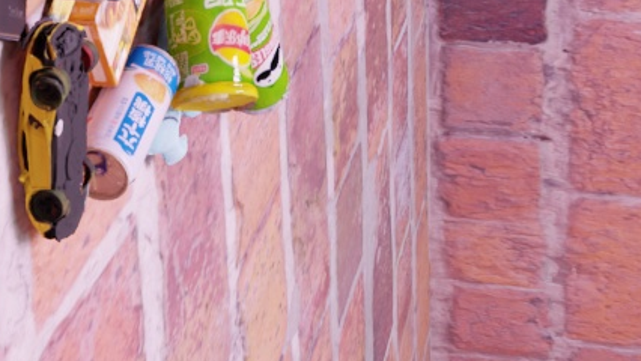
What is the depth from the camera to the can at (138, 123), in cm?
104.6
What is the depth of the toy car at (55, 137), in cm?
92.7
